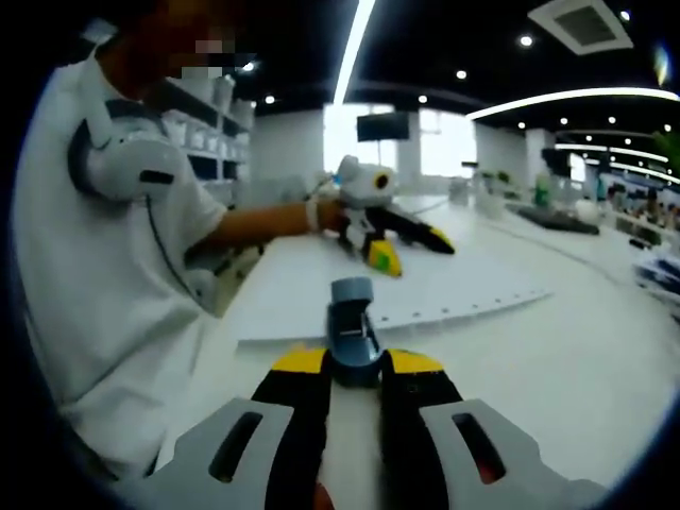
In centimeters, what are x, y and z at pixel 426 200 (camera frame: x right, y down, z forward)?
(32.6, -20.8, 94.0)

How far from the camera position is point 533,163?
12.678 feet

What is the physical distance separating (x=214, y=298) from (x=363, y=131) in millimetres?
2293

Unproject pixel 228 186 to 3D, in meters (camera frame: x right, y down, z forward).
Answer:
(-1.414, -0.702, 2.252)

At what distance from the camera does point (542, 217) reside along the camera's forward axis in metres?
0.481

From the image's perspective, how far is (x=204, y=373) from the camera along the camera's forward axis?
0.346 feet

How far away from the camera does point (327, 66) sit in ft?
8.999

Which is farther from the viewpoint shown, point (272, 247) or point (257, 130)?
point (257, 130)

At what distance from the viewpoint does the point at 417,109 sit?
4057mm

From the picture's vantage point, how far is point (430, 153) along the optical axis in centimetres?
429.1

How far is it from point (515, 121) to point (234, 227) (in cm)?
632.7

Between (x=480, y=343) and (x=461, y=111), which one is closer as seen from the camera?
(x=480, y=343)

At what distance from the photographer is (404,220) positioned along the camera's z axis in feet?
1.052

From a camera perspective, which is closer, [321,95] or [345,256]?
[345,256]

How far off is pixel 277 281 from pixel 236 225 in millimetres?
250

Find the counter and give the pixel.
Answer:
(553, 361)

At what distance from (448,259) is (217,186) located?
2.320 meters

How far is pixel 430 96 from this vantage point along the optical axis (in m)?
3.686
